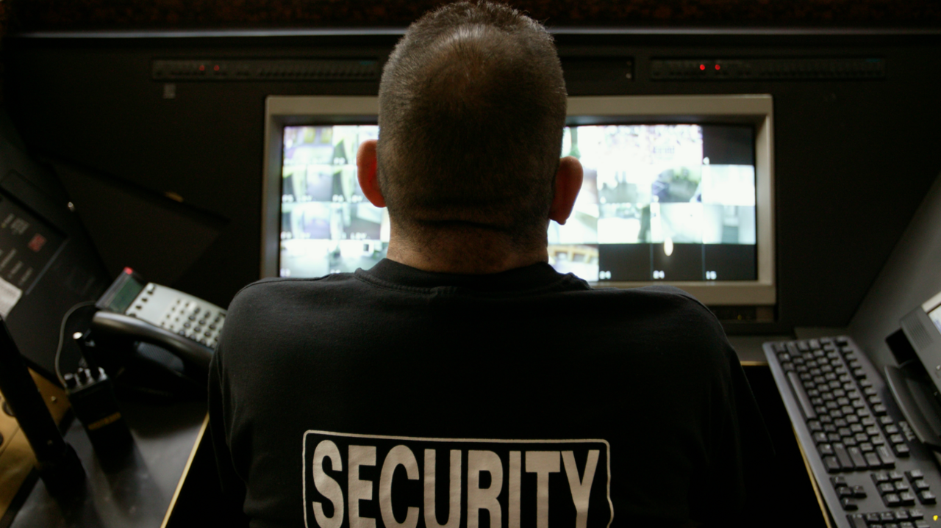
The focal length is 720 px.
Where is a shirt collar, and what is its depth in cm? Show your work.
Location: (466, 281)
Opposite edges: (356, 273), (577, 279)
Span in pixels = √((577 − 356)² + (279 − 273)²) = 221 px
Actual span ≈ 17.9 cm
Depth = focal length × actual span ÷ span in pixels = 720 × 17.9 ÷ 221 = 58.3 cm
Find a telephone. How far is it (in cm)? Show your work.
Location: (141, 339)
Opposite edges: (60, 337), (217, 343)
Span in pixels = √((217 − 60)² + (343 − 337)²) = 157 px
Actual span ≈ 19.2 cm
Depth = focal length × actual span ÷ span in pixels = 720 × 19.2 ÷ 157 = 88.1 cm
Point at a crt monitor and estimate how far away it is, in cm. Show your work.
Location: (615, 222)
Opposite edges: (265, 185), (770, 200)
Span in pixels = √((770 − 265)² + (200 − 185)²) = 505 px
Actual span ≈ 72.5 cm
Depth = focal length × actual span ÷ span in pixels = 720 × 72.5 ÷ 505 = 103.4 cm
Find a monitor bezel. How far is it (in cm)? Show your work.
Location: (577, 113)
Opposite edges: (265, 143), (773, 188)
Span in pixels = √((773 − 265)² + (188 − 143)²) = 510 px
Actual span ≈ 73.1 cm
Depth = focal length × actual span ÷ span in pixels = 720 × 73.1 ÷ 510 = 103.2 cm
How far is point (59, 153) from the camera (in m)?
1.061
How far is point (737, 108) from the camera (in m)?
1.023
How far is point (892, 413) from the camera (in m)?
0.836
